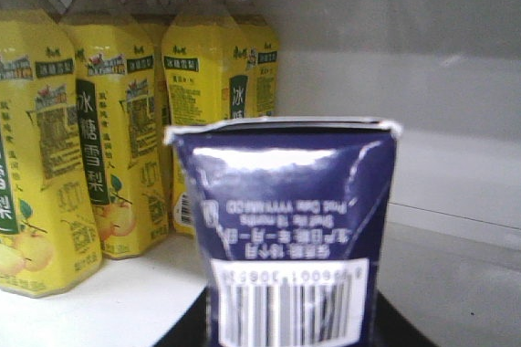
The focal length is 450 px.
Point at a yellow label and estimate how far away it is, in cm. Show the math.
Position in the image: (46, 249)
Opposite edges: (47, 17), (47, 294)
Size in the image = 294 − 17 = 277 px
Real size ≈ 17.4 cm
Depth = focal length × real size / size in the image = 450 × 17.4 / 277 = 28.3 cm
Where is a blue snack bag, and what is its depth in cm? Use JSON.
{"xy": [288, 193], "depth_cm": 7.1}
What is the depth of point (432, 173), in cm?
40.4
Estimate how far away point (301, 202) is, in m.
0.071
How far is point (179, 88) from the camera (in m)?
0.345
